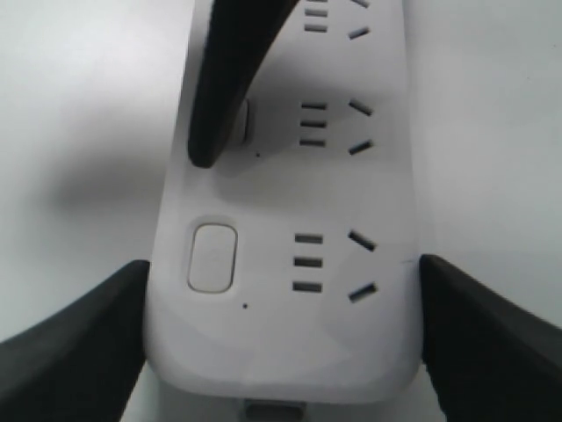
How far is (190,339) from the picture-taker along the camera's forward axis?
10.3 centimetres

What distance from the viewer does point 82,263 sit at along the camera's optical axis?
0.14 m

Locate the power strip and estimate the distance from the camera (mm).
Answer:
[281,185], 119 mm

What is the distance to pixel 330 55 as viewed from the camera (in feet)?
0.45

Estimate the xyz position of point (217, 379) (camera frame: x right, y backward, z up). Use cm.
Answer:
(-1.4, -10.0, -4.3)

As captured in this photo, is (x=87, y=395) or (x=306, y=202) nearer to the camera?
(x=87, y=395)

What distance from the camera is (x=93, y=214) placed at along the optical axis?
0.14 meters

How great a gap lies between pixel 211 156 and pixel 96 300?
1.63 inches

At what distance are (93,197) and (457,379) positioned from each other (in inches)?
4.76

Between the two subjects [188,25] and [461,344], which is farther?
[188,25]

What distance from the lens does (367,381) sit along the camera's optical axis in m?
0.10

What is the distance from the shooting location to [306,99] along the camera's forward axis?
0.13 m

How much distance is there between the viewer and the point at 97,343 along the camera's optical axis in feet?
0.28

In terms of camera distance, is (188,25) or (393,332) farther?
(188,25)

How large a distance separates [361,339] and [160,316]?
0.05 m

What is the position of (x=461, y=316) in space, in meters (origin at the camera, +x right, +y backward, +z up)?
(0.040, -0.095, -0.027)

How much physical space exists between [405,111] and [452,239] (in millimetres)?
48

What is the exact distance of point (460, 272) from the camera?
0.10 m
